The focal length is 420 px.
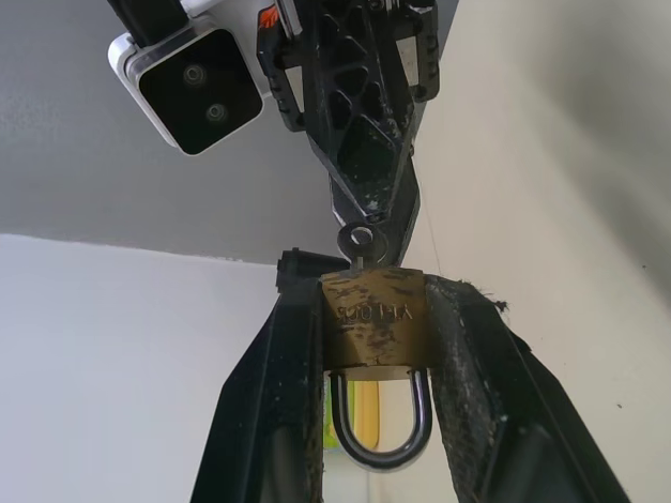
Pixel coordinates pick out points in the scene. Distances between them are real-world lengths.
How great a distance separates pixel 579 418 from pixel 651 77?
0.216 m

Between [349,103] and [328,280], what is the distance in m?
0.049

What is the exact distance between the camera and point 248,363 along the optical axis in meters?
0.069

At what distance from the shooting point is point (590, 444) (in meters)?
0.057

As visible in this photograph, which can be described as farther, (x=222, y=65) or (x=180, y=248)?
(x=180, y=248)

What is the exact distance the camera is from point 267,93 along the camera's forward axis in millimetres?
166

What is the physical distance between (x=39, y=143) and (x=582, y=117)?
32.84 inches

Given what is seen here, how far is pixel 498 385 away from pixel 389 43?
94mm

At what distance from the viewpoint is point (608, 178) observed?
22.2 centimetres

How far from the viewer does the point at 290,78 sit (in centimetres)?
13.9

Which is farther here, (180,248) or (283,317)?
(180,248)

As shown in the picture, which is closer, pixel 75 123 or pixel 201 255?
pixel 75 123

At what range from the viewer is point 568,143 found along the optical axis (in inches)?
10.29

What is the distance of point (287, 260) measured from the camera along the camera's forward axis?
70.2cm

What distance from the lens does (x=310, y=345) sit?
2.73 inches

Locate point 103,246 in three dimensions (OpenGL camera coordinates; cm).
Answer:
(-50.6, 1.0, -92.0)

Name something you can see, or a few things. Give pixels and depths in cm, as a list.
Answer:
- brass padlock (371,325): 8.7 cm

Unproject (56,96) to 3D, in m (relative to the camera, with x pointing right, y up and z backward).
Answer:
(-0.453, 0.252, -0.682)
